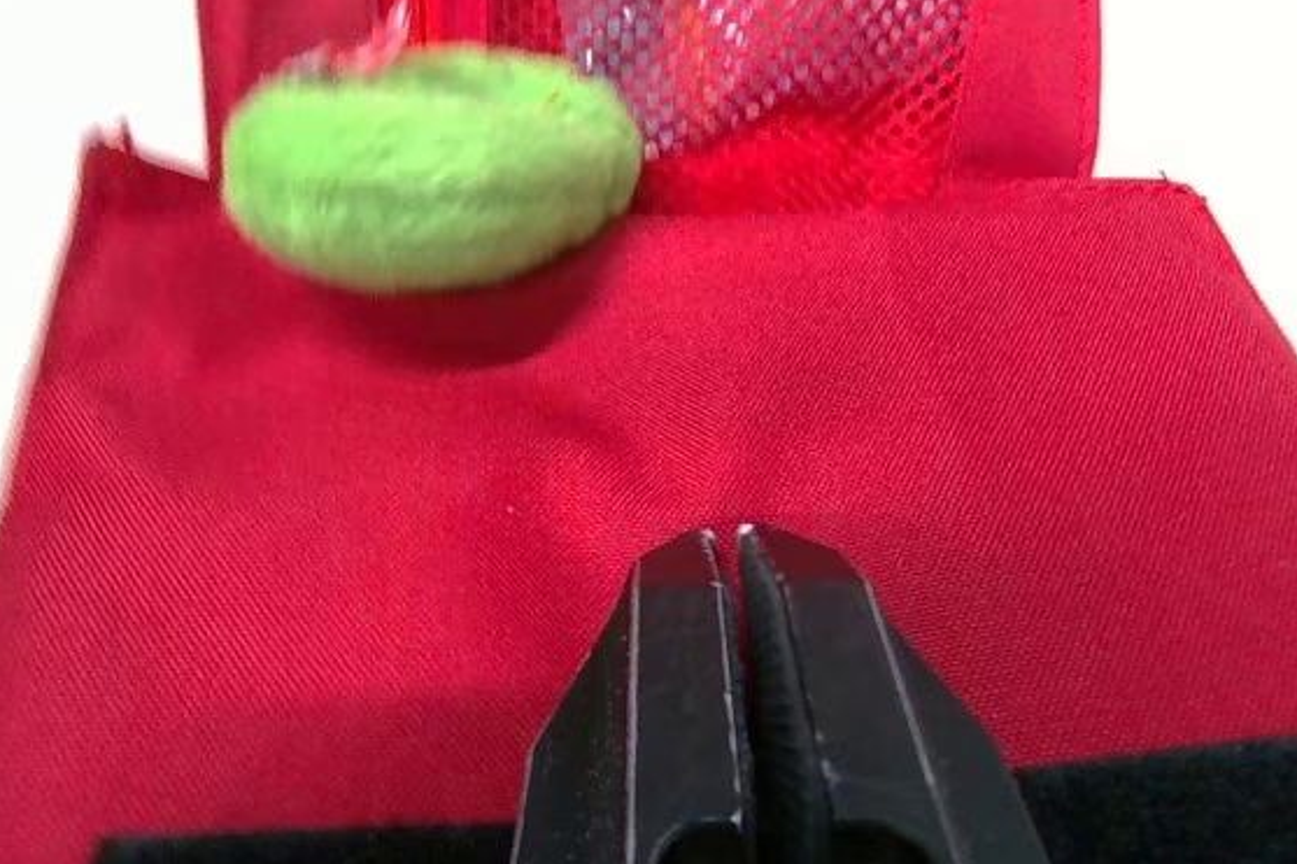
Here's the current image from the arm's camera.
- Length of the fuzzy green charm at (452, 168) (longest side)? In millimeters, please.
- 55 mm.
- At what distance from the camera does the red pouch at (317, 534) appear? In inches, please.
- 4.2 in.
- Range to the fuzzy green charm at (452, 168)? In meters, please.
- 0.109 m.
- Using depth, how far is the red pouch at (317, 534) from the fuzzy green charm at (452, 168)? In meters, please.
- 0.047 m.
